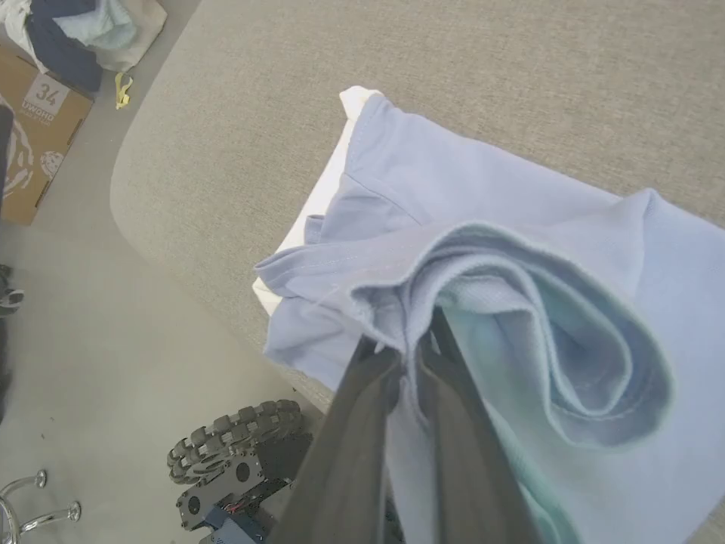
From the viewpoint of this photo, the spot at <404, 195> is 0.222 metres away.
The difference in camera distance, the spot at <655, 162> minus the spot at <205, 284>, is -0.180 metres.
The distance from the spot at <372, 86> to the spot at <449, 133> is 0.092 metres.
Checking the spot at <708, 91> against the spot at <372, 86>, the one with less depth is the spot at <708, 91>.
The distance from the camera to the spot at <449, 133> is 0.226 metres.
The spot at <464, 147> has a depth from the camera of 0.220 metres.
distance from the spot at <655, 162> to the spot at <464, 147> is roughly 0.101 metres
